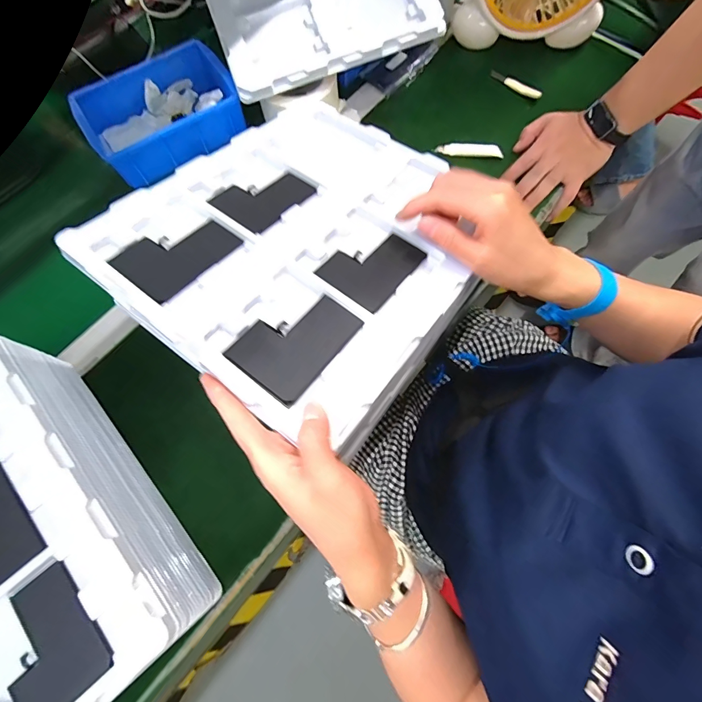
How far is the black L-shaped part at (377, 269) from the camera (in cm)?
32.9
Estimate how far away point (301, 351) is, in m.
0.287
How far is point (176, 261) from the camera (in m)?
0.317
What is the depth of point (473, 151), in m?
0.529
